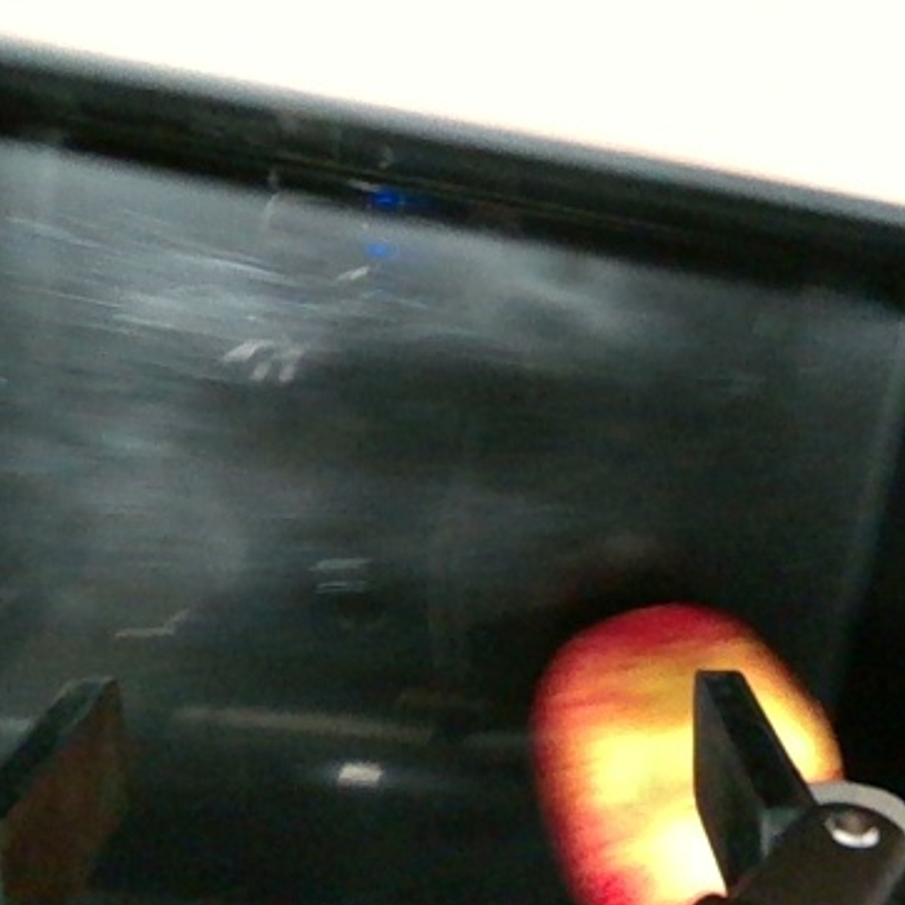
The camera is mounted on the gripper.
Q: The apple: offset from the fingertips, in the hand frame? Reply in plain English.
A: Approximately 4.4cm to the right, 3.7cm down and 7.0cm forward.
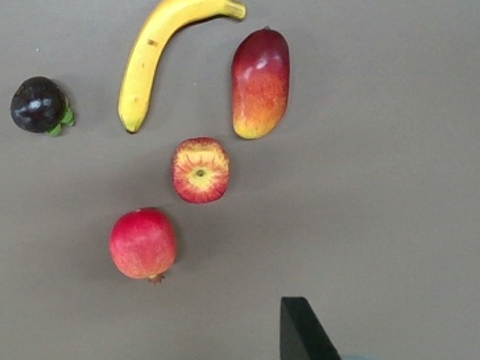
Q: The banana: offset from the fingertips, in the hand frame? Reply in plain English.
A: Approximately 3.6cm to the right, 14.8cm up and 40.3cm forward.
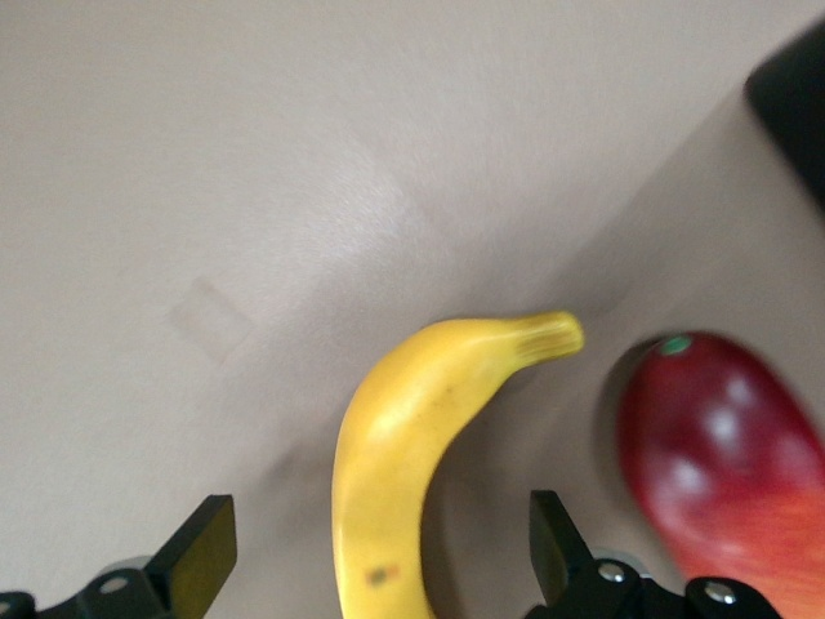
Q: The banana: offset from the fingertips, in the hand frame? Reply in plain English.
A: Approximately 1.6cm to the right, 3.9cm up and 0.7cm forward.
